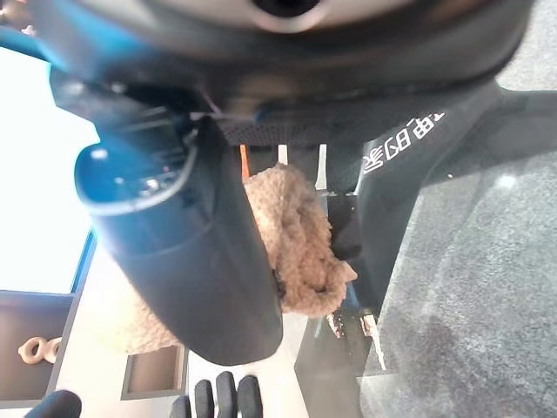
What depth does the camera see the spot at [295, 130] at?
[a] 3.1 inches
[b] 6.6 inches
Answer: a
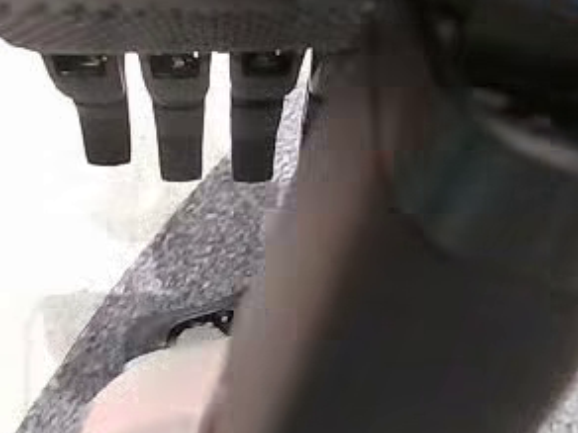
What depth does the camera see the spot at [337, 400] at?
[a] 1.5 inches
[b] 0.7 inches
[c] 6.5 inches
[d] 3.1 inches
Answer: d
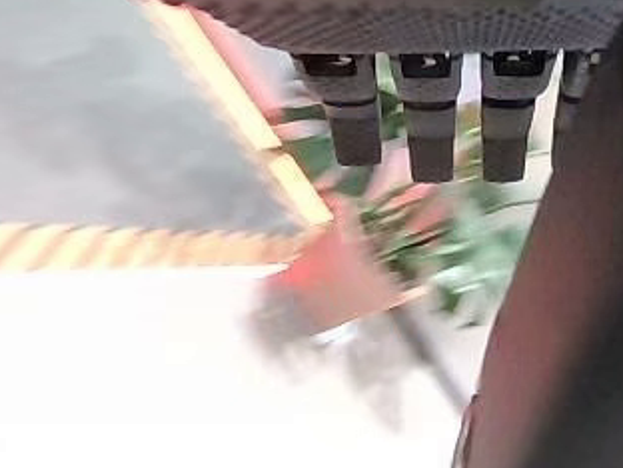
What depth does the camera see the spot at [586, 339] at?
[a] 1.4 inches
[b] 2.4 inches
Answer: b
